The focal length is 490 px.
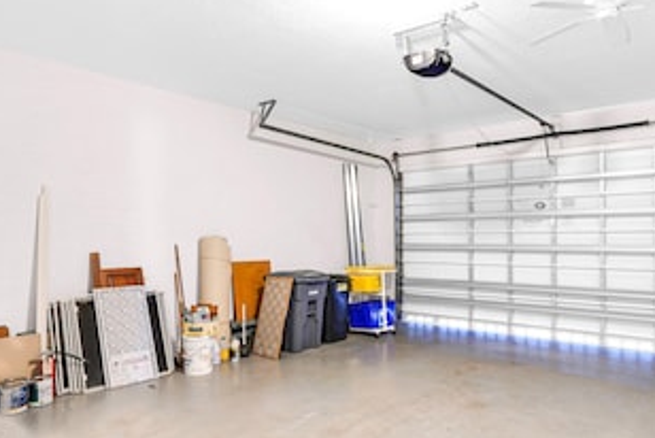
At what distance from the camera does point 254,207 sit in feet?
19.3

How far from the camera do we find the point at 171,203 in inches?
200

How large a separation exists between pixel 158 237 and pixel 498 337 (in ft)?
13.7

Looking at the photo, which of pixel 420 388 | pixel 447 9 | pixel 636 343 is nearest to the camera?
pixel 447 9

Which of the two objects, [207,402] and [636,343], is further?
[636,343]

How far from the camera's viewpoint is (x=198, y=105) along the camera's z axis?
537 centimetres

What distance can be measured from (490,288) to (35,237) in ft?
16.6

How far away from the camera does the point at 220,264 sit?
16.9ft

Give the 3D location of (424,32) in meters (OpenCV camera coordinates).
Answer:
(0.74, -1.38, 3.56)

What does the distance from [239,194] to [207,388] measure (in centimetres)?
233

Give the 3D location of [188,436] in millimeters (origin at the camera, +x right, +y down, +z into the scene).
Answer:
(-833, 1339, 3073)

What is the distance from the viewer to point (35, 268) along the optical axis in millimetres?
4172

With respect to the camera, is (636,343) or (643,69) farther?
(636,343)

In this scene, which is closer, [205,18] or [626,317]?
[205,18]

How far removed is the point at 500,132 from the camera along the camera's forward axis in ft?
20.6

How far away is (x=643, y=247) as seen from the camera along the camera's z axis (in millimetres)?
5050

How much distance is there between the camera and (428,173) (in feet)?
23.1

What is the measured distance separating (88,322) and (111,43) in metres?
2.29

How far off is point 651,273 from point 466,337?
86.7 inches

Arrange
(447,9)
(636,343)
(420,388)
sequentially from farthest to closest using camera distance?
(636,343)
(420,388)
(447,9)

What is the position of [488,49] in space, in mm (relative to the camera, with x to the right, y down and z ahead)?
(1339, -1387, 3907)

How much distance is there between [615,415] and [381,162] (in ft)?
16.0

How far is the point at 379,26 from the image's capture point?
3.49 m
